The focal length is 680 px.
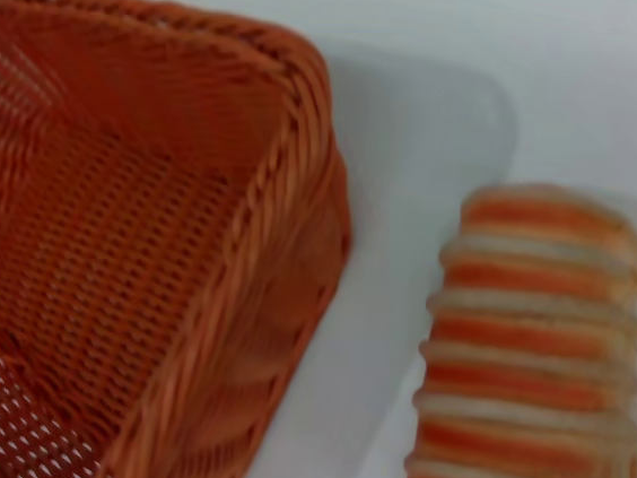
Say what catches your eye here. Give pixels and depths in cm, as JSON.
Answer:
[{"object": "long bread", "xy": [532, 353], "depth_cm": 19.2}, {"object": "orange basket", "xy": [127, 239], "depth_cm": 33.5}]

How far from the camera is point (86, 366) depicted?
32.6 centimetres

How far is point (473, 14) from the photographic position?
0.287 metres

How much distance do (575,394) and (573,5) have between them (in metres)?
0.158

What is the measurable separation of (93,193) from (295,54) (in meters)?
0.190

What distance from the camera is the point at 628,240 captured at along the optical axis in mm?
201

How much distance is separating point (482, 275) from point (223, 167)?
5.71 inches

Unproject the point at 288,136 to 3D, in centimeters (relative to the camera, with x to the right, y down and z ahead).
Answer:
(-0.8, -2.9, 19.2)

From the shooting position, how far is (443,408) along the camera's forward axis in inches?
7.90

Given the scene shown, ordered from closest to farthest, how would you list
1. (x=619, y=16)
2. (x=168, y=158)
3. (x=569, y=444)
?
1. (x=569, y=444)
2. (x=619, y=16)
3. (x=168, y=158)

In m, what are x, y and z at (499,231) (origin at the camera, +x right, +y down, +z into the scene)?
(0.056, -0.002, 0.210)

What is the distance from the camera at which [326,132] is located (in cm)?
19.4

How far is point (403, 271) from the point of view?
0.871 ft

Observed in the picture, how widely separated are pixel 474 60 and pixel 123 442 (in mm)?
198

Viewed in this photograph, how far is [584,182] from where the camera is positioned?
24.2cm

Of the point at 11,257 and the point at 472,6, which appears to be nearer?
the point at 472,6

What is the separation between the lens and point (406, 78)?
0.293 m

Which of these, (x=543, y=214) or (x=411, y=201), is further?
(x=411, y=201)
